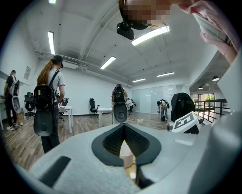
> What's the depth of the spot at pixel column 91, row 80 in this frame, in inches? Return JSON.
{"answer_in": 133.4}
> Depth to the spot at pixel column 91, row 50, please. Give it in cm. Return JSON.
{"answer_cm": 252.4}
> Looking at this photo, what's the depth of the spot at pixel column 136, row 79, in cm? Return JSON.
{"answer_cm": 518.3}
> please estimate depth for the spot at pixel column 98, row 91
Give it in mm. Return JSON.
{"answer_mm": 3711}
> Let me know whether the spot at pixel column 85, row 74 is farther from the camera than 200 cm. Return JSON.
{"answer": true}
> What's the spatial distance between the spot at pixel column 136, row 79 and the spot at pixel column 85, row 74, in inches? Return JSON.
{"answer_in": 167.8}
